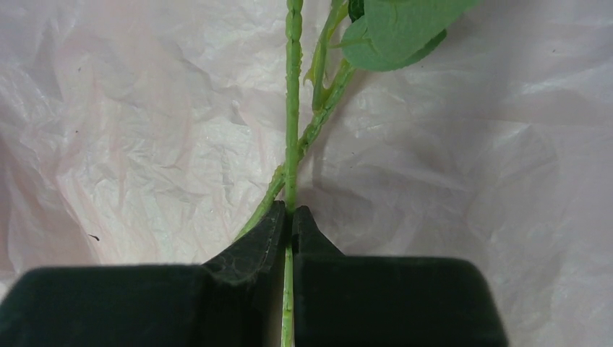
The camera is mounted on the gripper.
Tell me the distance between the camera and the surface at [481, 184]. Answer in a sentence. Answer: The camera is 11.0 cm from the surface at [481, 184].
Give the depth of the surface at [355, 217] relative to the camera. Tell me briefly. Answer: Somewhere near 13.5 cm.
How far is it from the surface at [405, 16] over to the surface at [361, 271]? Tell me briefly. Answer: roughly 7.1 cm
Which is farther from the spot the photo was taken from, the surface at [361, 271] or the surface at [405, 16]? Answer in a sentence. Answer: The surface at [405, 16] is the farther one.
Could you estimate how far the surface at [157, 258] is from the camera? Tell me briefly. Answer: 20.1 cm from the camera.
